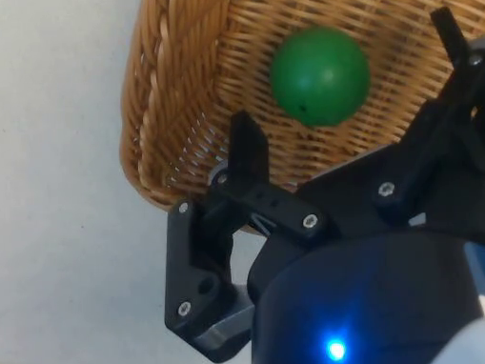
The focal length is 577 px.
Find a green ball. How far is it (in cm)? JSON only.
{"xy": [321, 75], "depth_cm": 24.8}
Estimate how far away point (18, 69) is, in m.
0.301
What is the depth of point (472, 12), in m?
0.262
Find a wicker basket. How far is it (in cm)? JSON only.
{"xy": [180, 59], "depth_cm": 24.3}
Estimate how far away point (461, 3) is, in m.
0.261
